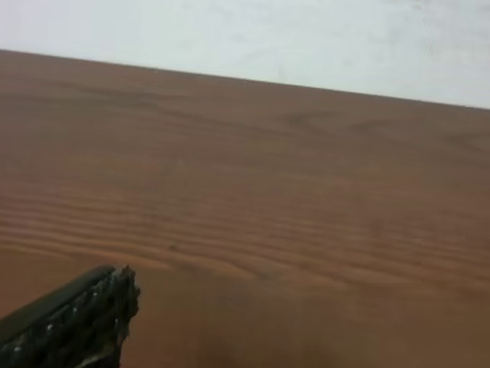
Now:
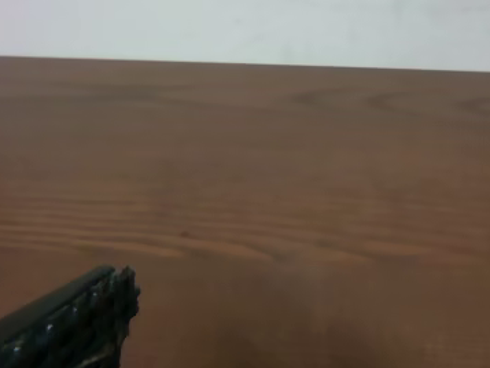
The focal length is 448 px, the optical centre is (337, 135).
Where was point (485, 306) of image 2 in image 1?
[454, 339]
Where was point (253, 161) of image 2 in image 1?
[243, 179]
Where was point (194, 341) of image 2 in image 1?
[177, 355]
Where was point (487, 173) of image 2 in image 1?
[466, 209]
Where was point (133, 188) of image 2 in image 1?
[125, 197]
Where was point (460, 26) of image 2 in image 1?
[451, 62]
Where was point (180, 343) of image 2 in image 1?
[163, 356]
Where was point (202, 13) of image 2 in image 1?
[204, 26]
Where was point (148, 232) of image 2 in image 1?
[138, 243]
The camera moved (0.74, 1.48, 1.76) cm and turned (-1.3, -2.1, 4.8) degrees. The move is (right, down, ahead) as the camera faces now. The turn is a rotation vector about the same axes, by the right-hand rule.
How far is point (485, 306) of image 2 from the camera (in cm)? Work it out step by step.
Match in image 1: (454, 339)
Lens distortion: small
Without the rotation = (454, 339) rotated by (1.3, 2.1, -4.8) degrees = (487, 318)
Shift in y = 318 − 306 = 12 px
Pixels from centre = 318 − 135 = 183 px
Depth = (focal length × move down − pixels from centre × move ahead) ÷ shift = (448 × 1.48 − 183 × 1.76) ÷ 12 = (663.04 − 322.08) ÷ 12 = 340.96 ÷ 12 = 28.4 cm
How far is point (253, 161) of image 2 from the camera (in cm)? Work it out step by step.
Match in image 1: (243, 179)
Lens distortion: small
Without the rotation = (243, 179) rotated by (1.3, 2.1, -4.8) degrees = (264, 175)
Shift in y = 175 − 161 = 14 px
Pixels from centre = 175 − 135 = 40 px
Depth = (focal length × move down − pixels from centre × move ahead) ÷ shift = (448 × 1.48 − 40 × 1.76) ÷ 14 = (663.04 − 70.4) ÷ 14 = 592.64 ÷ 14 = 42.3 cm
